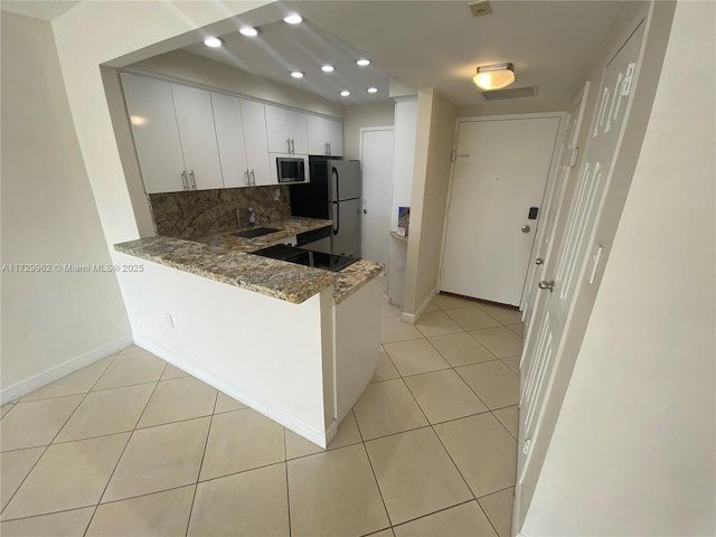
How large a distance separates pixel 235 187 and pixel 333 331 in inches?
83.5

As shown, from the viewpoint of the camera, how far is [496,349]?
254 cm

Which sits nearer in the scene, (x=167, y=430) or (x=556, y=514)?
(x=556, y=514)

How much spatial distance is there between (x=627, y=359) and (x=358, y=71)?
272 centimetres

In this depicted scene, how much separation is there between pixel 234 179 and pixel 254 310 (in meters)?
1.73

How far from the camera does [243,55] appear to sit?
2273 millimetres

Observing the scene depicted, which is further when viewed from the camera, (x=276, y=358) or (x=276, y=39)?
(x=276, y=39)

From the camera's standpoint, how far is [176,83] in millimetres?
2248

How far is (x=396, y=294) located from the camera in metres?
3.31

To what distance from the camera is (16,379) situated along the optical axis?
197 cm

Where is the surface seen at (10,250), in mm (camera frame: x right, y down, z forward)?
(-2188, -116, 1821)

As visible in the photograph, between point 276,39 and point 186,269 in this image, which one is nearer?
point 186,269

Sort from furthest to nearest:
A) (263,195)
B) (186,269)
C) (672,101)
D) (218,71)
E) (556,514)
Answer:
(263,195) > (218,71) > (186,269) > (556,514) > (672,101)

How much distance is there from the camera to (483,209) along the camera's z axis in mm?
3143

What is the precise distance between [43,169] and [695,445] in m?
3.41

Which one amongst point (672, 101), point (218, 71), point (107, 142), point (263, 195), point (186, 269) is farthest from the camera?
point (263, 195)

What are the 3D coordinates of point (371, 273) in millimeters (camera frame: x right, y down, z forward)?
(83, 30, 1708)

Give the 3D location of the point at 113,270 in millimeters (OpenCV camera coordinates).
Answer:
(-1963, 13, 2322)

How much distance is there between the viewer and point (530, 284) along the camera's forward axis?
118 inches

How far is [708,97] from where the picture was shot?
0.61 metres

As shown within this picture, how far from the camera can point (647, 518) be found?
95 centimetres

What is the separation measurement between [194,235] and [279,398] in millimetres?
1885

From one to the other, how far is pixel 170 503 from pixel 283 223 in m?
2.76
